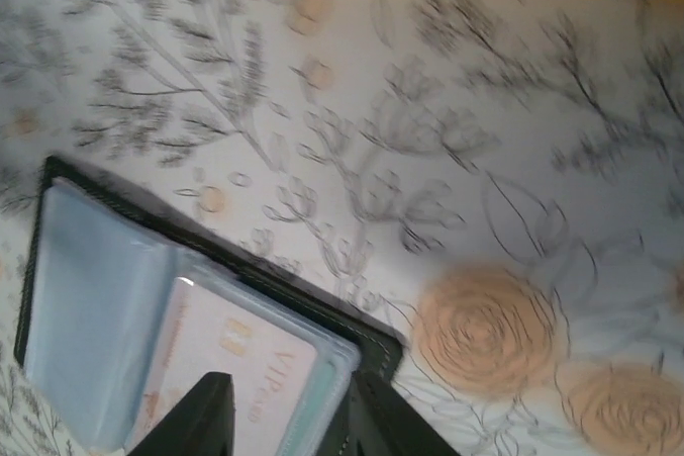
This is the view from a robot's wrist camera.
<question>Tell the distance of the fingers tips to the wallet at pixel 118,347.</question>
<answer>9.5 centimetres</answer>
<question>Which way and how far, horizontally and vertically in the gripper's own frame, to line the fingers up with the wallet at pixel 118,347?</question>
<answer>left by 6.8 centimetres, down by 3.5 centimetres</answer>
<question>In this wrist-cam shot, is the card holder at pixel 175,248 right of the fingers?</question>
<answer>no</answer>
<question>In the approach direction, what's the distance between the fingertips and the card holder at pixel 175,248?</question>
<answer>6.5 centimetres</answer>
